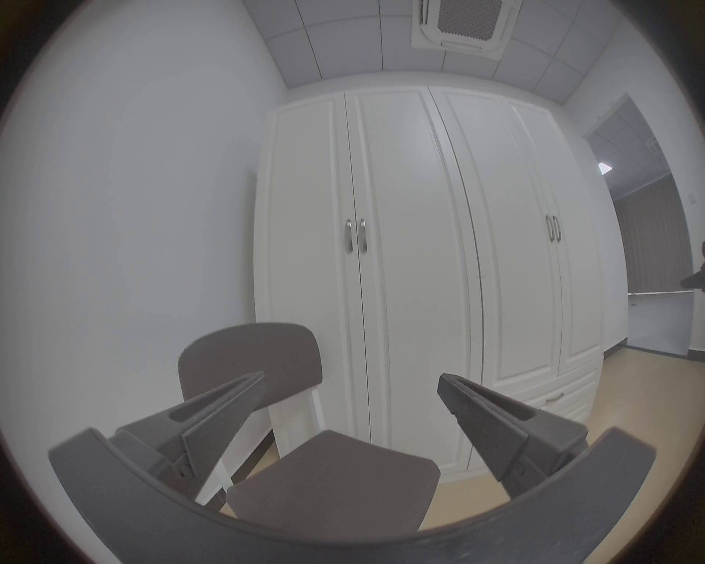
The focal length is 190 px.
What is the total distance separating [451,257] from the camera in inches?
22.52

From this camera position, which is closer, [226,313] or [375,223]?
[375,223]

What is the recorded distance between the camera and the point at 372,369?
0.589 meters

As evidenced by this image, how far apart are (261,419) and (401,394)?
2.446 ft

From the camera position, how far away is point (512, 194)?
54.5 centimetres

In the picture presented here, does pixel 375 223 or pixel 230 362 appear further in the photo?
pixel 375 223

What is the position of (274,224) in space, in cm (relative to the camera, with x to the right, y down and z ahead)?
(-28.4, -21.6, 66.1)

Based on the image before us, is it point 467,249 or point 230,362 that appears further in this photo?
point 467,249

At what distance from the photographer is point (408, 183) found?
60.1 centimetres

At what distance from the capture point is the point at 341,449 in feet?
1.372

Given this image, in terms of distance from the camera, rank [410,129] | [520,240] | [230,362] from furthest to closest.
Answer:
[410,129] → [520,240] → [230,362]

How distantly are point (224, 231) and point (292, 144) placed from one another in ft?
1.611

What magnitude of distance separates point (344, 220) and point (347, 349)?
1.411 feet

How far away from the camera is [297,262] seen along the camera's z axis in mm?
641

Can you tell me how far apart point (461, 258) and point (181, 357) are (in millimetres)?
779

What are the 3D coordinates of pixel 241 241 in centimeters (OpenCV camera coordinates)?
(-56.2, -21.0, 88.4)

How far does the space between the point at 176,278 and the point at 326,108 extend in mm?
919

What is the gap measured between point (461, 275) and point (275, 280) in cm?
62.9

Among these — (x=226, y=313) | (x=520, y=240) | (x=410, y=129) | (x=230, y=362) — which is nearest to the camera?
(x=230, y=362)

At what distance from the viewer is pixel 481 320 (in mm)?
548

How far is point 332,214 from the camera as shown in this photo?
632 millimetres

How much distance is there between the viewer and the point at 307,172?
2.147 ft

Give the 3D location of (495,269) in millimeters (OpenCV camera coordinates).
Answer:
(483, -45, 548)
